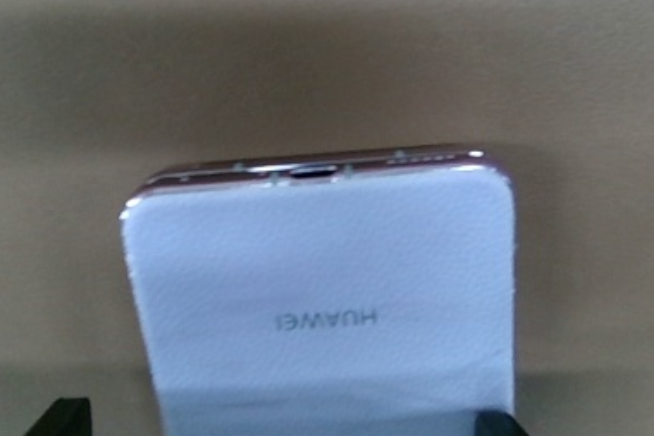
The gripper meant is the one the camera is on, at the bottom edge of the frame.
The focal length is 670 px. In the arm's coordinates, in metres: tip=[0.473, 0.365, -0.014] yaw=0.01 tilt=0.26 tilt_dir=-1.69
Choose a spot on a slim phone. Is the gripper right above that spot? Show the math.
Slim phone: at (322, 295)
Where the gripper would land: (288, 416)
Gap right in the image ≈ 0.010 m
Gap up in the image ≈ 0.048 m
Image right, in the arm's axes = (cos(yaw), sin(yaw)) = (cos(0.01), sin(0.01)) = (1.000, 0.010)
Image up, in the arm's axes = (-sin(yaw), cos(yaw)) = (-0.010, 1.000)
Move = gap right * image right + gap up * image up = 0.010 * (1.000, 0.010) + 0.048 * (-0.010, 1.000) = (0.010, 0.048) m
New position = tip + move = (0.473, 0.365) + (0.010, 0.048) = (0.483, 0.413) m
Length of the move = sqrt(0.010^2 + 0.048^2) = 0.049 m
Lined up (within 0.02 m)? 0.049 >= 0.02, so no
